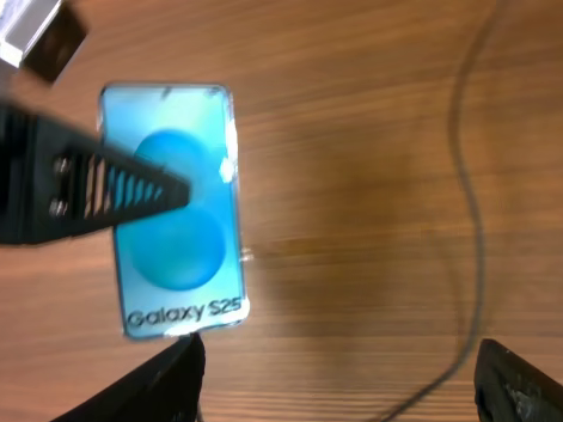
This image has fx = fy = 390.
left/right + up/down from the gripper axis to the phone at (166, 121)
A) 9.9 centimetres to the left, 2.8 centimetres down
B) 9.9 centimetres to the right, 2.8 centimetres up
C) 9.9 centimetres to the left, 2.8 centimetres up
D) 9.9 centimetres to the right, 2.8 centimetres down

C

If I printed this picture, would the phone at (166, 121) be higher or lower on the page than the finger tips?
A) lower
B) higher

B

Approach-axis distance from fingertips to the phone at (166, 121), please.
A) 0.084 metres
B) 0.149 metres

B

